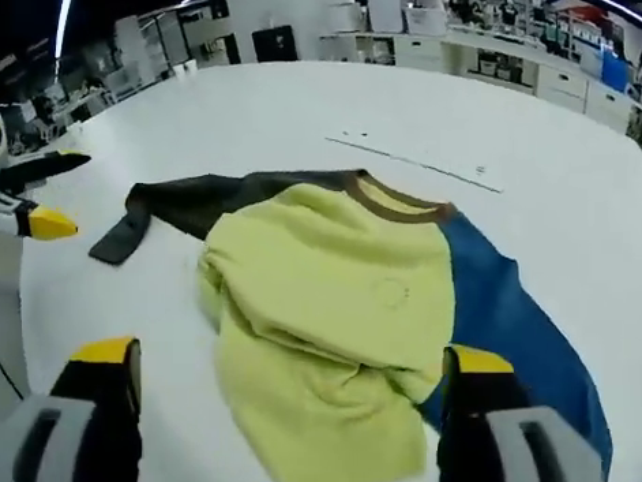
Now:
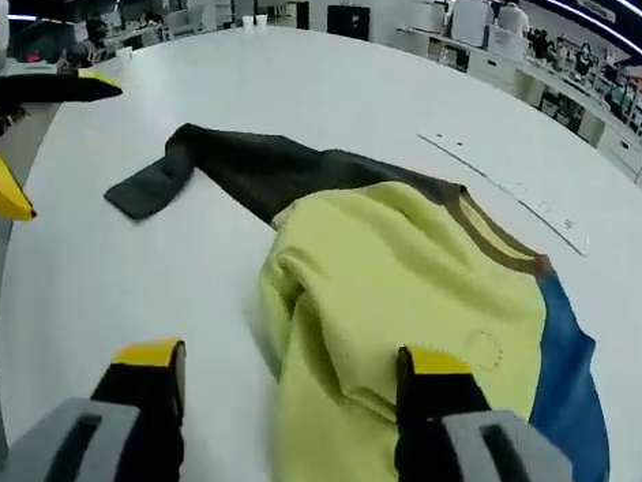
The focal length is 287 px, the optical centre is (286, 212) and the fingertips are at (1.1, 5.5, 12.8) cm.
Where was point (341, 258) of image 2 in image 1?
[250, 250]
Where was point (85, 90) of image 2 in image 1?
[66, 163]
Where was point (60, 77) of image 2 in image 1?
[48, 158]
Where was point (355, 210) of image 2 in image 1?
[264, 215]
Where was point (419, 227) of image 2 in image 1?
[320, 213]
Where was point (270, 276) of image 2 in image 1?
[202, 272]
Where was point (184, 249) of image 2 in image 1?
[152, 275]
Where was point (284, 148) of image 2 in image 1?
[210, 183]
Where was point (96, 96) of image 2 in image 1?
[73, 166]
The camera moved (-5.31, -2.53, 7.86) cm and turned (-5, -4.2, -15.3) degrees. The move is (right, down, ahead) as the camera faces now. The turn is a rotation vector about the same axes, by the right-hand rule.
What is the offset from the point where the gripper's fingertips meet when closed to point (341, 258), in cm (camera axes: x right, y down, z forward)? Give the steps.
In image 1: (250, 250)
Lens distortion: small
With the camera's turn undone = (250, 250) rotated by (5, 4.2, 15.3) degrees = (266, 217)
Shift in x = 266 - 341 = -75 px
Pixels from centre = 266 - 286 = -20 px
Depth = (focal length · move right - pixels from centre · move ahead) / shift = (287 · (-5.31) - (-20) · 7.86) / (-75) = (-1523.97 - (-157.2)) / (-75) = -1366.77 / (-75) = 18.2 cm
Right of the camera ≈ 3.6 cm
Down from the camera ≈ 3.0 cm
Offset = (right, down, depth) - fingertips = (3.6, 3.0, 18.2) - (1.1, 5.5, 12.8) = (2.5, -2.5, 5.4) cm
Would closing now pinch that exact spot? no
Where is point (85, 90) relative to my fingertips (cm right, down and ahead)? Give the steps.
In image 1: (66, 163)
Lens distortion: too large to triangulate
Depth ≈ 16.4 cm
Right of the camera ≈ -15.3 cm
Down from the camera ≈ -9.2 cm
Offset = (right, down, depth) - fingertips = (-15.3, -9.2, 16.4) - (1.1, 5.5, 12.8) = (-16.4, -14.7, 3.6) cm
Would closing now pinch that exact spot? no
